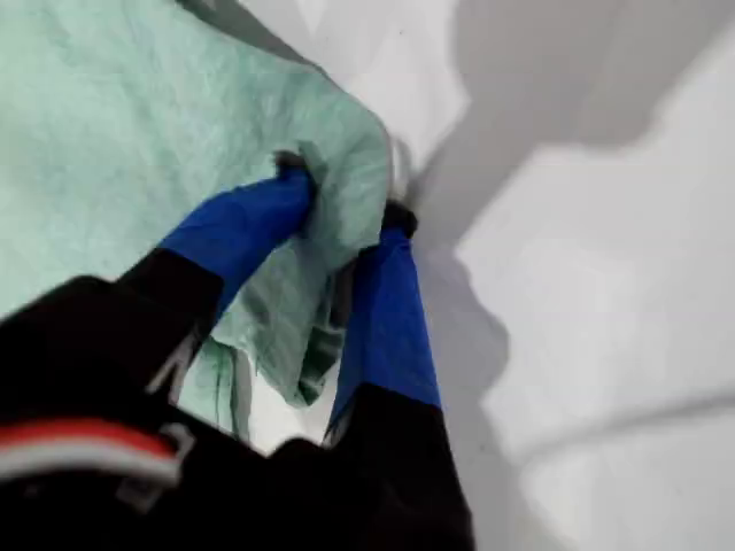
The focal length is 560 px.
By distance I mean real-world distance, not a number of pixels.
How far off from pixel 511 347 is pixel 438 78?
9.2 centimetres

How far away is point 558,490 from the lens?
18.6 centimetres

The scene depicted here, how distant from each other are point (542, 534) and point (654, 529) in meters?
0.035

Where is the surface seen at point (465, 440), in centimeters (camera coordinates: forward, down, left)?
(20.2, 5.9, -3.6)

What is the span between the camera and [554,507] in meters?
0.188

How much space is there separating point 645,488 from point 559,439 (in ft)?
0.089

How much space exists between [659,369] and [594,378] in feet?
0.060

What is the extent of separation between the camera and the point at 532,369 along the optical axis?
18.4 centimetres

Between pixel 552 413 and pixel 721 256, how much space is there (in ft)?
0.224

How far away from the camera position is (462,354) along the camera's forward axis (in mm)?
197

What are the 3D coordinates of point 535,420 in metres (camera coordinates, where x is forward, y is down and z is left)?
(0.186, 0.048, -0.057)

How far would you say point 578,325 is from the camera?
17.4 centimetres

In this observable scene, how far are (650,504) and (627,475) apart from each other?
10mm

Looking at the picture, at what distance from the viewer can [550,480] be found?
18.7cm

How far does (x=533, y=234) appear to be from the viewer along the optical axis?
177 millimetres

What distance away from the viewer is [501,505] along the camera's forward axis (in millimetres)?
198

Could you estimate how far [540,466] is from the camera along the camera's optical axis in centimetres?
18.8

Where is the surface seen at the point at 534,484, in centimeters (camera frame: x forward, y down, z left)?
(19.0, 7.0, -5.7)
